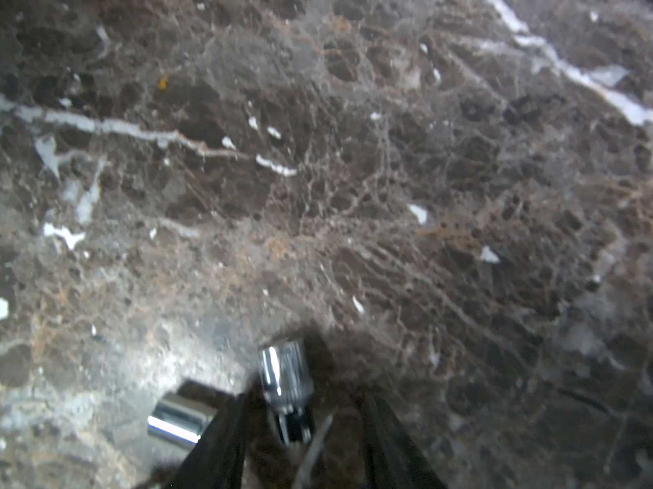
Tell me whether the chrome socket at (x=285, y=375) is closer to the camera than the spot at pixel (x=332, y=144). Yes
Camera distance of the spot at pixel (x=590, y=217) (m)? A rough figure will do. Approximately 0.11 metres
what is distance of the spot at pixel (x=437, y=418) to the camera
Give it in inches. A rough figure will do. Approximately 4 inches
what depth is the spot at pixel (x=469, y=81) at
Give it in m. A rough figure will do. Approximately 0.12 metres
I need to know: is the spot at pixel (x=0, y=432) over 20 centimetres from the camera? No
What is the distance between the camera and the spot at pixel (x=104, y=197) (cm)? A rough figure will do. Approximately 10 centimetres
